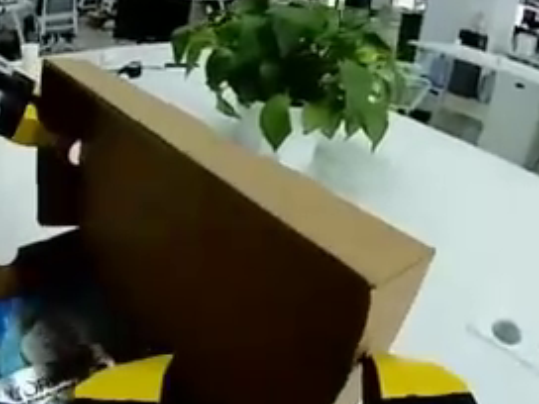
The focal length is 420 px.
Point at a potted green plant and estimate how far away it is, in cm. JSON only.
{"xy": [308, 60], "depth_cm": 57.4}
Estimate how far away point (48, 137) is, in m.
0.29
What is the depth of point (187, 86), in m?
1.15
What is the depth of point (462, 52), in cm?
318.6
